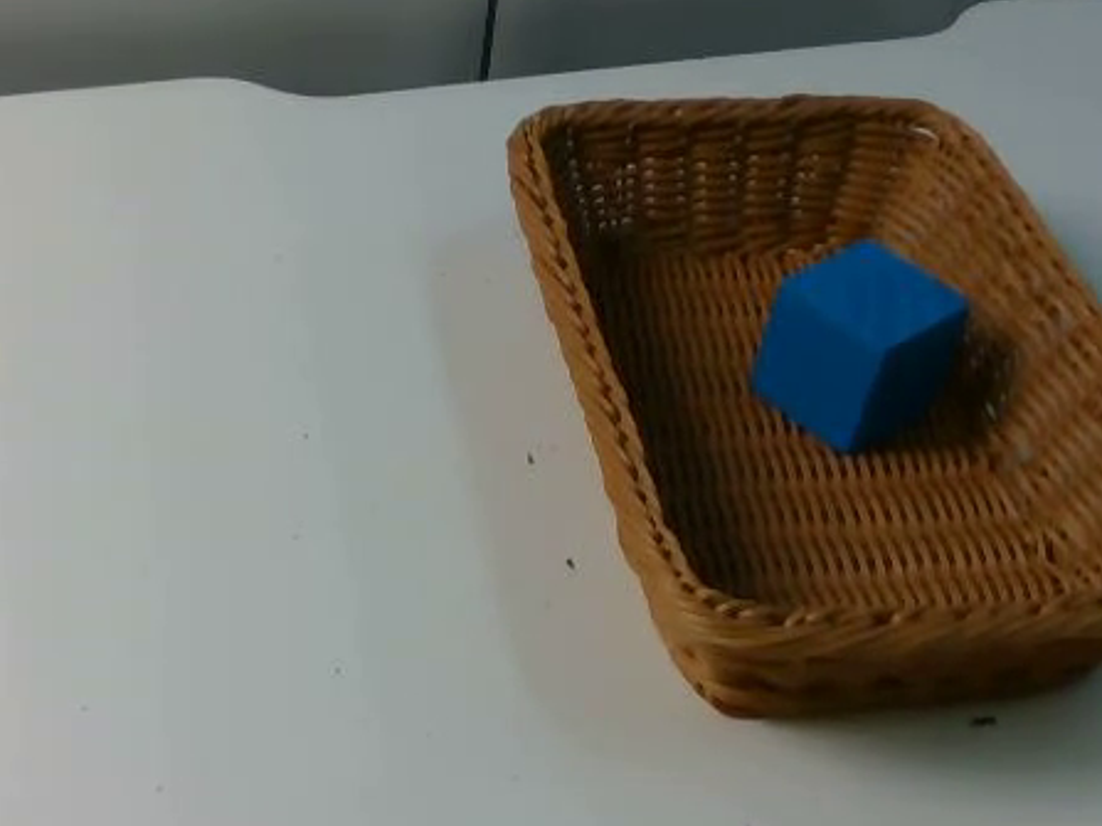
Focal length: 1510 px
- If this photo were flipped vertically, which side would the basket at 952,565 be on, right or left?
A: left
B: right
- B
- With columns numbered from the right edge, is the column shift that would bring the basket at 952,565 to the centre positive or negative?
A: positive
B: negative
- A
